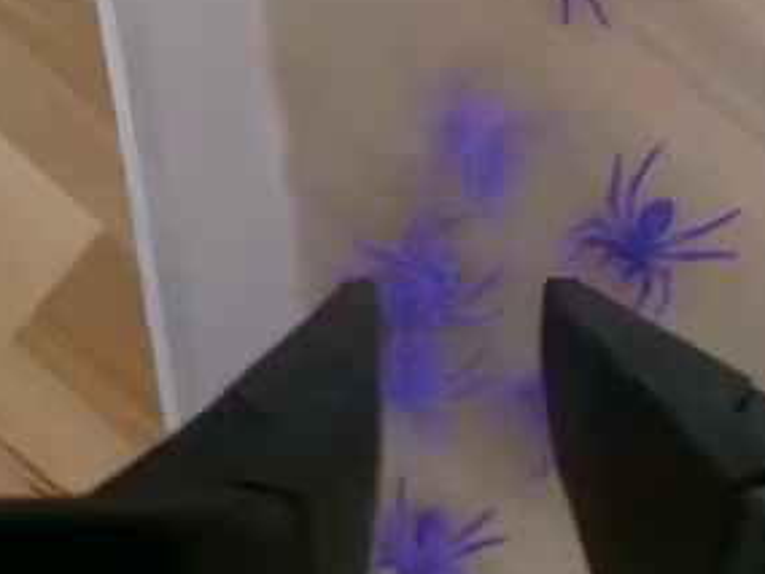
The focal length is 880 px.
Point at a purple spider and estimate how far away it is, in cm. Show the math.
Position in the image: (432, 297)
Opposite edges: (414, 223), (455, 325)
Size in the image = sqrt((455 - 414)^2 + (325 - 223)^2) = 110 px
True size ≈ 2.2 cm
Depth = focal length * true size / size in the image = 880 * 2.2 / 110 = 17.6 cm
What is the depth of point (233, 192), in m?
0.181
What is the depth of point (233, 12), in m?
0.180
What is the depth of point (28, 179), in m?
0.186
